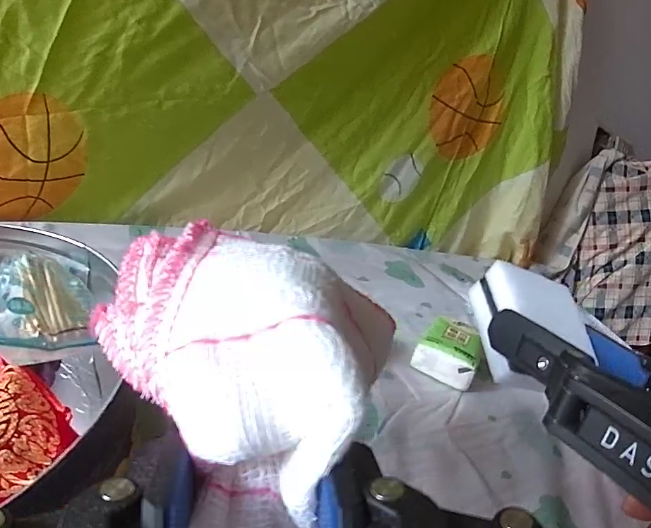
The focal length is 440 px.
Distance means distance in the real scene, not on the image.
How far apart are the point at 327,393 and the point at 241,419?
2.0 centimetres

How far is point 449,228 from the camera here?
637 mm

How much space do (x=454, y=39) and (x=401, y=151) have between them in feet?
0.58

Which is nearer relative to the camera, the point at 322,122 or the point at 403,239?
the point at 322,122

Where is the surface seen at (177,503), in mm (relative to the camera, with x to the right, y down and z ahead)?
(-28, 48, 73)

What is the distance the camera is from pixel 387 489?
7.9cm

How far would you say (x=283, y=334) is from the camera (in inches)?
3.85

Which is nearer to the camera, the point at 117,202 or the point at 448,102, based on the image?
the point at 117,202

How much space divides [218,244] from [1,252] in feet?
0.77

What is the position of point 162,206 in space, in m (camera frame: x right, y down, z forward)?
(-0.182, -0.068, 0.461)

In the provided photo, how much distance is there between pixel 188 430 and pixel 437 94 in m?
0.55

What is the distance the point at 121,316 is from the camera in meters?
0.11

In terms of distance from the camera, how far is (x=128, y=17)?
0.33 metres

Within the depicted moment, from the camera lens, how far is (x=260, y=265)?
0.11m

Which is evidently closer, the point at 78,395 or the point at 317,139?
the point at 78,395

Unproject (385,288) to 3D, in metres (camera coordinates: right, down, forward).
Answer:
(0.064, 0.026, 0.458)

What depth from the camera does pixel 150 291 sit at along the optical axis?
110 millimetres

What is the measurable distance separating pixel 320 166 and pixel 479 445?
37.4cm

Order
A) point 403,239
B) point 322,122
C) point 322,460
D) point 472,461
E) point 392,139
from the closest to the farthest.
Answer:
point 322,460 < point 472,461 < point 322,122 < point 392,139 < point 403,239

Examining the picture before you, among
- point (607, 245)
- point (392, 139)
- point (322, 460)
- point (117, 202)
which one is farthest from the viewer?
point (607, 245)

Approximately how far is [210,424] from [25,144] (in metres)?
0.40

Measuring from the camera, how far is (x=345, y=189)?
1.799 ft

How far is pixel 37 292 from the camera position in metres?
0.18
